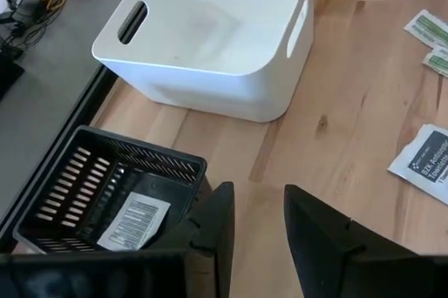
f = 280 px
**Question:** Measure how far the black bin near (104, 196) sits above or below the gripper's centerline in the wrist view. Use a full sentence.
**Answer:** According to the wrist camera, the black bin near (104, 196) sits relative to the claw's center line at 0.093 m down.

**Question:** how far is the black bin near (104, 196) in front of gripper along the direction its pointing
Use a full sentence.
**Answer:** The forward offset of the black bin near (104, 196) from the gripper's fingertips along the approach axis is 0.159 m.

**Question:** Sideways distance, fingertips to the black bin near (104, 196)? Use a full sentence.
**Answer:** Centering the tool tip on the black bin near (104, 196) calls for a sideways translation of 0.147 m to the left.

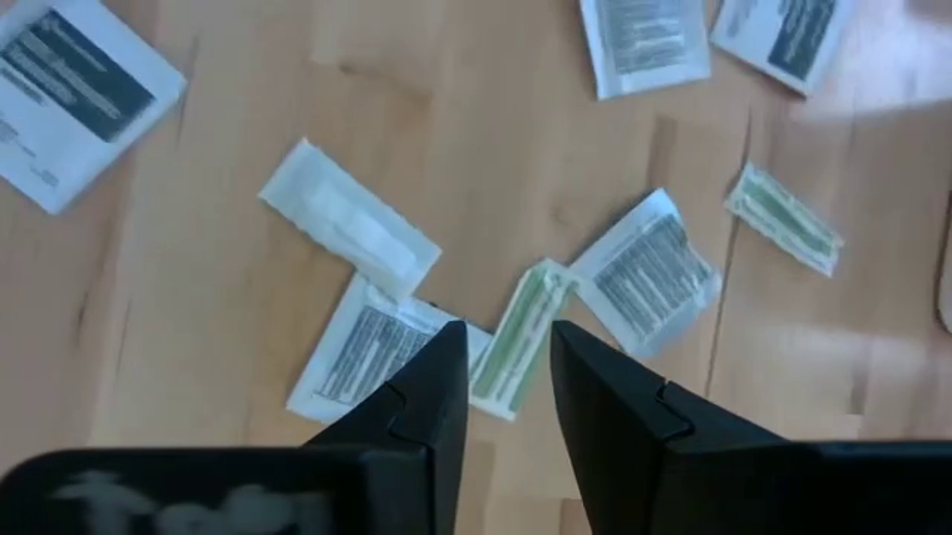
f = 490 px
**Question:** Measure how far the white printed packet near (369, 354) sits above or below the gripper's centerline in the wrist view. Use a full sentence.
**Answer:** According to the wrist camera, the white printed packet near (369, 354) sits relative to the claw's center line at 0.032 m down.

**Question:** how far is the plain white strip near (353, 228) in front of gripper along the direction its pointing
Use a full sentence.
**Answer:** The forward offset of the plain white strip near (353, 228) from the gripper's fingertips along the approach axis is 0.063 m.

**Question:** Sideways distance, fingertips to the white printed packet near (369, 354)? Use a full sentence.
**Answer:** Centering the tool tip on the white printed packet near (369, 354) calls for a sideways translation of 0.046 m to the left.

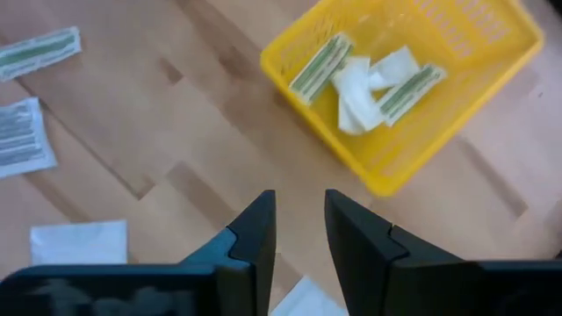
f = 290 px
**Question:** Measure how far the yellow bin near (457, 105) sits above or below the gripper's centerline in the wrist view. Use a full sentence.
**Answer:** According to the wrist camera, the yellow bin near (457, 105) sits relative to the claw's center line at 0.020 m up.

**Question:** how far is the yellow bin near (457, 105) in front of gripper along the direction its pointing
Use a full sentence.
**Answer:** The forward offset of the yellow bin near (457, 105) from the gripper's fingertips along the approach axis is 0.095 m.

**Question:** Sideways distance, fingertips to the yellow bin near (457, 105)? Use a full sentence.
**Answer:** Centering the tool tip on the yellow bin near (457, 105) calls for a sideways translation of 0.109 m to the right.

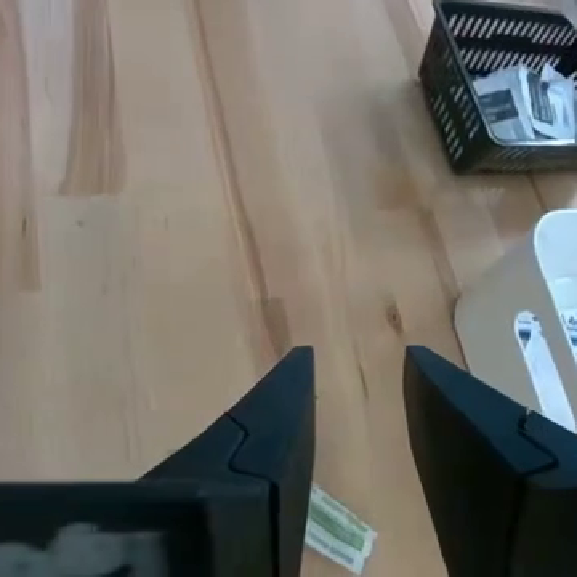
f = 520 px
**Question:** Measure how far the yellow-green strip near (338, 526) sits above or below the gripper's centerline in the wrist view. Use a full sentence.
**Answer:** According to the wrist camera, the yellow-green strip near (338, 526) sits relative to the claw's center line at 0.128 m down.

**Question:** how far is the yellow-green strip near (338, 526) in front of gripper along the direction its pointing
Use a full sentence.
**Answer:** The forward offset of the yellow-green strip near (338, 526) from the gripper's fingertips along the approach axis is 0.085 m.

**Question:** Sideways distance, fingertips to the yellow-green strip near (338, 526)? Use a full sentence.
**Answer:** Centering the tool tip on the yellow-green strip near (338, 526) calls for a sideways translation of 0.003 m to the left.

